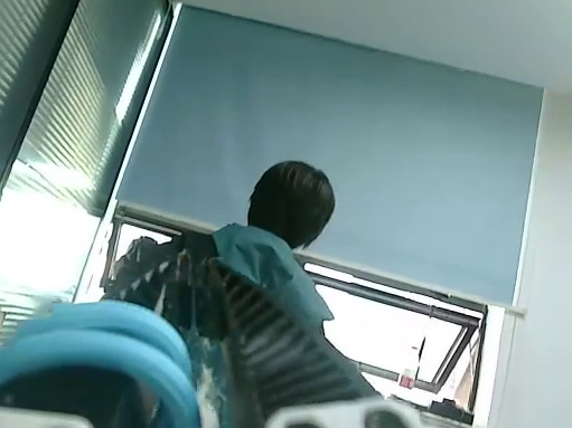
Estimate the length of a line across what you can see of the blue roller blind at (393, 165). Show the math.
Actual span ≈ 165.2 cm
Edges: (148, 109), (528, 197)
Span in pixels = √((528 − 148)² + (197 − 109)²) = 390 px
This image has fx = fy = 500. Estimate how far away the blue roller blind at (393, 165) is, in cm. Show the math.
Depth = focal length × actual span / span in pixels = 500 × 165.2 / 390 = 211.8 cm
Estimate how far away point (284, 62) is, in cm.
221.3
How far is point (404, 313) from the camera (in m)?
2.225
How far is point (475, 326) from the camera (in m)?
2.211
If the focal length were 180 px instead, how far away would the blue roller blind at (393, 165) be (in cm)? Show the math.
Depth = focal length × actual span / span in pixels = 180 × 165.2 / 390 = 76.2 cm
